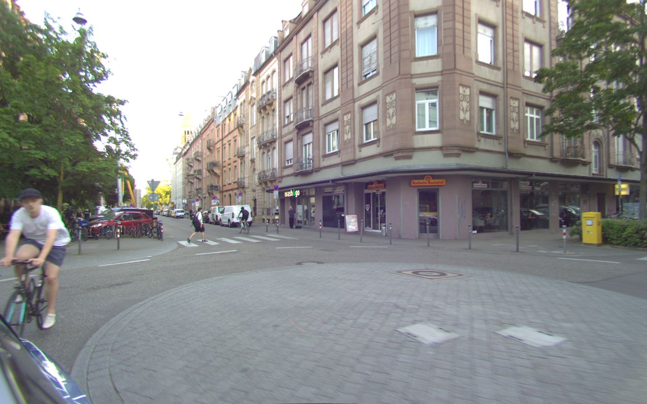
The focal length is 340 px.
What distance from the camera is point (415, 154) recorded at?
53.1 feet

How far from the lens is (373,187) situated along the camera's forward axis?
18.9 m

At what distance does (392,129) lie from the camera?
666 inches

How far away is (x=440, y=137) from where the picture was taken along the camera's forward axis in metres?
15.8

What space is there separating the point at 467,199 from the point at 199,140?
59.4 metres

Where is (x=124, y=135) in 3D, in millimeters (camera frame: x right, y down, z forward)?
(-9034, -2950, 15696)

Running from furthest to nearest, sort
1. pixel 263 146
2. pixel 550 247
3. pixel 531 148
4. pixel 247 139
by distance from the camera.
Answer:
pixel 247 139 → pixel 263 146 → pixel 531 148 → pixel 550 247

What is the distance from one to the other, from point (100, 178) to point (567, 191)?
25.9 metres

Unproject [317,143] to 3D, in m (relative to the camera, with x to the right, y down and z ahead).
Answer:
(-0.10, -3.97, 23.76)

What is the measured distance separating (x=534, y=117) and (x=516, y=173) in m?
5.80

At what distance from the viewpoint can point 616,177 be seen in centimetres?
2333

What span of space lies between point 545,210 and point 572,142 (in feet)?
18.0

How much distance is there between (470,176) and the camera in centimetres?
1579

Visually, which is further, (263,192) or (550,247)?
(263,192)

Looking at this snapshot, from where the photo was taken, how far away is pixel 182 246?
1580 cm

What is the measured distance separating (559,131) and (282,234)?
1593 centimetres

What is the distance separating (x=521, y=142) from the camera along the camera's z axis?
706 inches

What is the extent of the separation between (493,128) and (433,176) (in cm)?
481

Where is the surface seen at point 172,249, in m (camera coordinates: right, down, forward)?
(-6.32, 2.04, 14.49)

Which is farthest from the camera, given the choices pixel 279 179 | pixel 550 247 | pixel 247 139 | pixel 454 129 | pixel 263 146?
pixel 247 139

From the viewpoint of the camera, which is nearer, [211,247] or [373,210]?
[211,247]

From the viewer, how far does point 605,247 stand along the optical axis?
1268cm

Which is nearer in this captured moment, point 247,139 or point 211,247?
point 211,247
